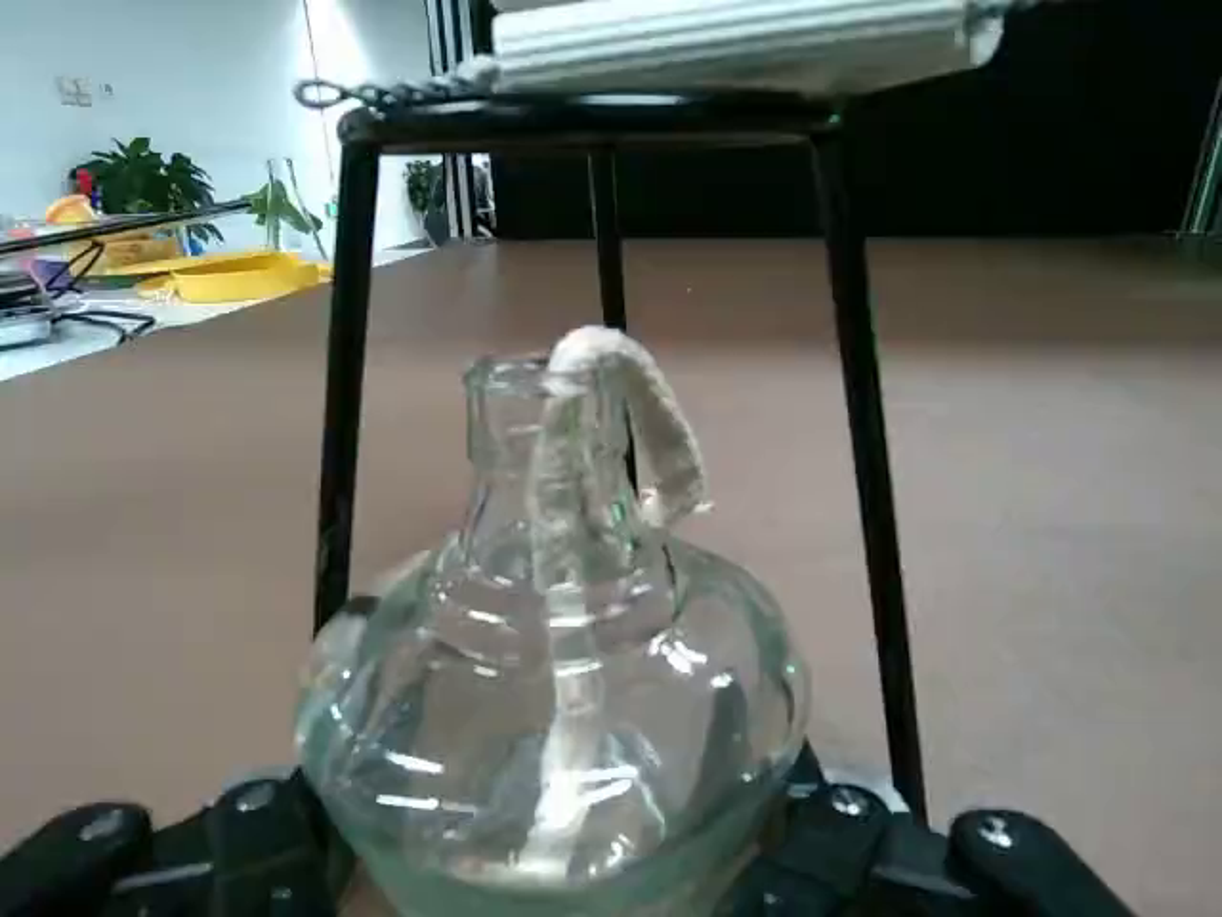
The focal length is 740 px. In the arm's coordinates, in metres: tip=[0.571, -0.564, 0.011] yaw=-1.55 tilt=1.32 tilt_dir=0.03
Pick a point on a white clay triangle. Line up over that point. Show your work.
White clay triangle: at (724, 39)
Going straight down, the gripper lands at: (579, 760)
Offset right in the image ≈ 0.027 m
Offset up in the image ≈ -0.025 m (as if seen from straight overhead; perspective puts the point's pixel above the landing spot)
Image right, in the arm's axes = (cos(yaw), sin(yaw)) = (cos(-1.55), sin(-1.55)) = (0.021, -1.000)
Image up, in the arm's axes = (-sin(yaw), cos(yaw)) = (1.000, 0.021)
Move = offset right * image right + offset up * image up = 0.027 * (0.021, -1.000) + (-0.025) * (1.000, 0.021) = (-0.024, -0.028) m
Goal = tip + move = (0.571, -0.564) + (-0.024, -0.028) = (0.547, -0.592) m
Length of the move = sqrt((-0.024)^2 + (-0.028)^2) = 0.037 m
Lined up already (within 0.02 m)? 0.037 >= 0.02, so no
